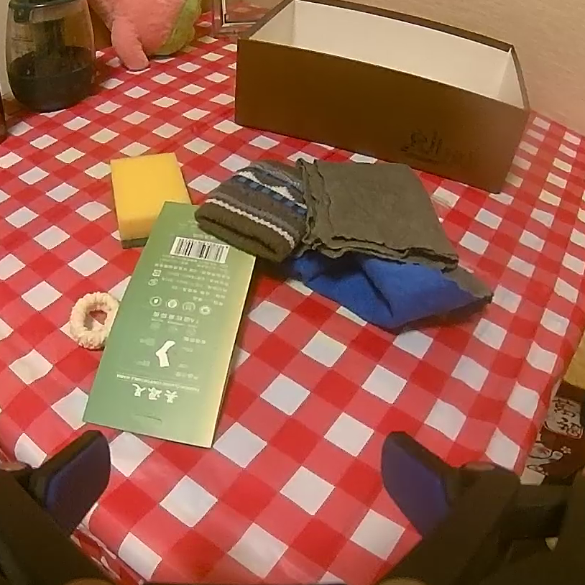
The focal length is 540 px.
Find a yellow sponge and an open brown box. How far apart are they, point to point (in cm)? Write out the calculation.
Yellow sponge: pixel (149, 195), depth ~ 48.9 cm
Open brown box: pixel (376, 91), depth ~ 54.2 cm
Gap in the image plane ~ 26.8 cm
Depth gap = 54.2 - 48.9 = 5.3 cm
Distance = sqrt(gap in the image plane**2 + depth gap**2) = sqrt(26.8**2 + 5.3**2) = 27.3 cm
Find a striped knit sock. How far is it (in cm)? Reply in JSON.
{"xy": [254, 206], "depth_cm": 44.9}
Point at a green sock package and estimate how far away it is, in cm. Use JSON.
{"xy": [171, 321], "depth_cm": 39.8}
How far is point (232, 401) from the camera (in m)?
0.380
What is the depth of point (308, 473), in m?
0.344
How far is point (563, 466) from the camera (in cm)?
74.9
